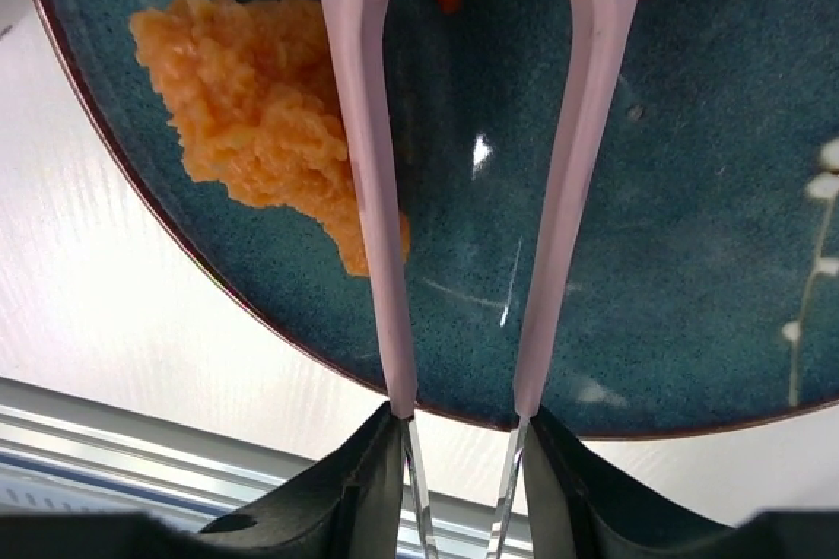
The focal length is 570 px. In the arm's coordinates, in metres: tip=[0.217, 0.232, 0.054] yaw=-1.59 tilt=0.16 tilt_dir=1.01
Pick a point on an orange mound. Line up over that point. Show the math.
Orange mound: at (241, 75)
Going straight down, the gripper lands at: (477, 334)
Gap right in the picture ≈ -0.035 m
Gap up in the picture ≈ 0.084 m
Picture right, in the arm's axes = (cos(yaw), sin(yaw)) = (cos(-1.59), sin(-1.59)) = (-0.019, -1.000)
Picture up, in the arm's axes = (-sin(yaw), cos(yaw)) = (1.000, -0.019)
Move = gap right × picture right + gap up × picture up = -0.035 × (-0.019, -1.000) + 0.084 × (1.000, -0.019) = (0.085, 0.033) m
New position = tip + move = (0.217, 0.232) + (0.085, 0.033) = (0.302, 0.265) m
Distance to move = √(0.085² + 0.033²) = 0.091 m
Lined up before the move (within 0.02 m)? 0.091 ≥ 0.02, so no
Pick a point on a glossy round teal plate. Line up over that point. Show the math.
Glossy round teal plate: at (750, 283)
Going straight down, the gripper lands at: (477, 334)
Gap right in the picture ≈ 0.073 m
Gap up in the picture ≈ 0.023 m
Picture right, in the arm's axes = (cos(yaw), sin(yaw)) = (cos(-1.59), sin(-1.59)) = (-0.019, -1.000)
Picture up, in the arm's axes = (-sin(yaw), cos(yaw)) = (1.000, -0.019)
Move = gap right × picture right + gap up × picture up = 0.073 × (-0.019, -1.000) + 0.023 × (1.000, -0.019) = (0.022, -0.073) m
New position = tip + move = (0.217, 0.232) + (0.022, -0.073) = (0.239, 0.159) m
Distance to move = √(0.022² + (-0.073)²) = 0.076 m
Lined up before the move (within 0.02 m)? 0.076 ≥ 0.02, so no
